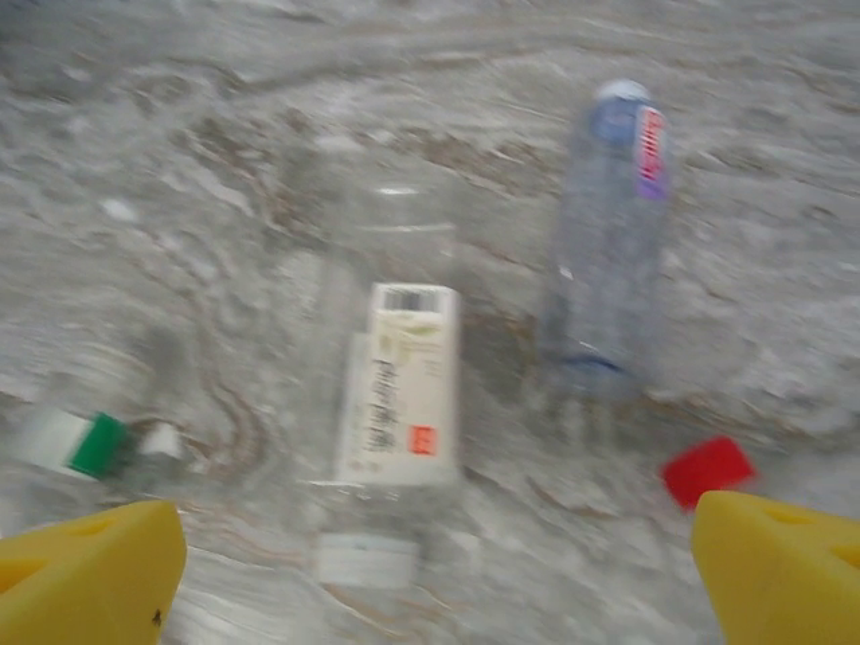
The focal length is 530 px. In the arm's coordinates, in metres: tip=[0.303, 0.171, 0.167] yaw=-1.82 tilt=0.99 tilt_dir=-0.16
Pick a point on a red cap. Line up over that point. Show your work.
Red cap: pixel (708, 470)
Going straight down, the gripper lands at: (487, 586)
Gap right in the picture: about 0.089 m
Gap up in the picture: about 0.035 m
Picture right, in the arm's axes = (cos(yaw), sin(yaw)) = (cos(-1.82), sin(-1.82)) = (-0.247, -0.969)
Picture up, in the arm's axes = (-sin(yaw), cos(yaw)) = (0.969, -0.247)
Move = gap right * picture right + gap up * picture up = 0.089 * (-0.247, -0.969) + 0.035 * (0.969, -0.247) = (0.012, -0.095) m
Target = tip + move = (0.303, 0.171) + (0.012, -0.095) = (0.315, 0.076) m
Distance to move = sqrt(0.012^2 + (-0.095)^2) = 0.096 m
Lined up before the move (within 0.02 m)? 0.096 >= 0.02, so no
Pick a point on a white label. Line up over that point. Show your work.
White label: pixel (405, 390)
Going straight down, the gripper lands at: (487, 586)
Gap right in the picture: about -0.026 m
Gap up in the picture: about 0.070 m
Picture right, in the arm's axes = (cos(yaw), sin(yaw)) = (cos(-1.82), sin(-1.82)) = (-0.247, -0.969)
Picture up, in the arm's axes = (-sin(yaw), cos(yaw)) = (0.969, -0.247)
Move = gap right * picture right + gap up * picture up = -0.026 * (-0.247, -0.969) + 0.070 * (0.969, -0.247) = (0.074, 0.008) m
Target = tip + move = (0.303, 0.171) + (0.074, 0.008) = (0.377, 0.179) m
Distance to move = sqrt(0.074^2 + 0.008^2) = 0.074 m
Lined up before the move (within 0.02 m)? 0.074 >= 0.02, so no
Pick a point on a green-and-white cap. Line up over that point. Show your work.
Green-and-white cap: pixel (74, 445)
Going straight down, the gripper lands at: (487, 586)
Gap right in the picture: about -0.175 m
Gap up in the picture: about 0.056 m
Picture right, in the arm's axes = (cos(yaw), sin(yaw)) = (cos(-1.82), sin(-1.82)) = (-0.247, -0.969)
Picture up, in the arm's axes = (-sin(yaw), cos(yaw)) = (0.969, -0.247)
Move = gap right * picture right + gap up * picture up = -0.175 * (-0.247, -0.969) + 0.056 * (0.969, -0.247) = (0.097, 0.156) m
Target = tip + move = (0.303, 0.171) + (0.097, 0.156) = (0.400, 0.327) m
Distance to move = sqrt(0.097^2 + 0.156^2) = 0.184 m
Lined up before the move (within 0.02 m)? 0.184 >= 0.02, so no
